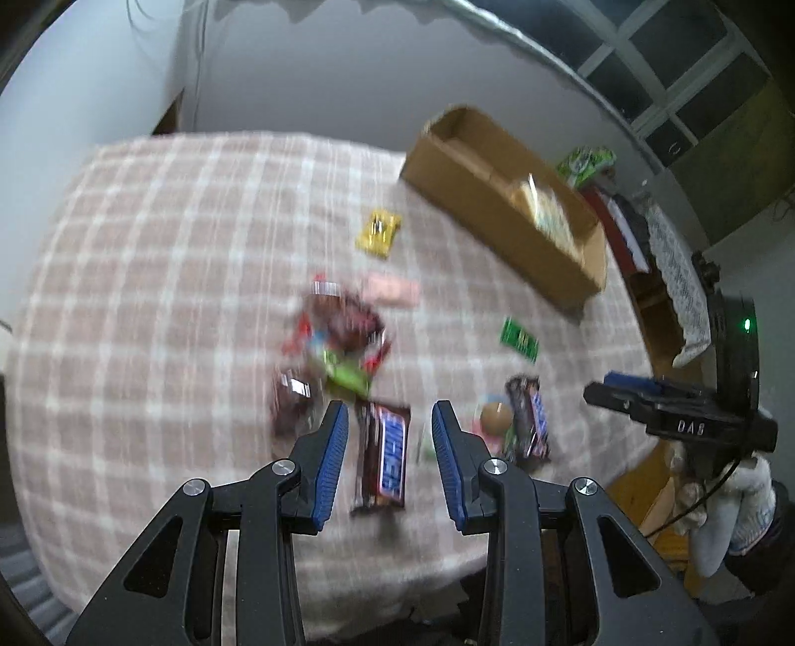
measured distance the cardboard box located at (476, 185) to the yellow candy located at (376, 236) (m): 0.108
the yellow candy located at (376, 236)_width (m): 0.026
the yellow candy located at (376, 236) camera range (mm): 250
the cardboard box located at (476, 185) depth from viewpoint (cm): 25.6
